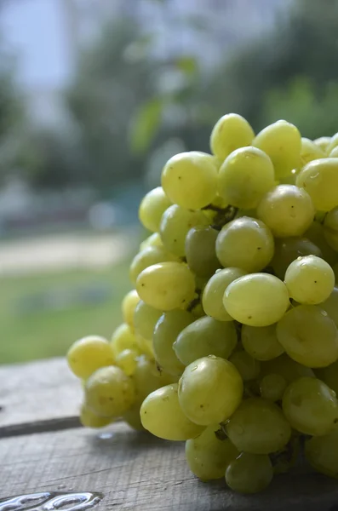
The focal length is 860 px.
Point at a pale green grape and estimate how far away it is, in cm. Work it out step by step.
Pixel: (210, 390)
Endpoints: (196, 422), (223, 358)
Size in pixels = sqrt((223 - 196)**2 + (422 - 358)**2) = 69 px
Actual size ~ 2.2 cm
Depth = focal length * actual size / size in pixels = 860 * 2.2 / 69 = 27.4 cm
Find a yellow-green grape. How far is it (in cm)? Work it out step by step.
Pixel: (169, 338)
Endpoints: (165, 370), (174, 310)
Size in pixels = sqrt((174 - 165)**2 + (370 - 310)**2) = 61 px
Actual size ~ 2.1 cm
Depth = focal length * actual size / size in pixels = 860 * 2.1 / 61 = 29.6 cm
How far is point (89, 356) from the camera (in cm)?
34.9
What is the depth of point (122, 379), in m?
0.335
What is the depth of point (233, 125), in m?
0.317
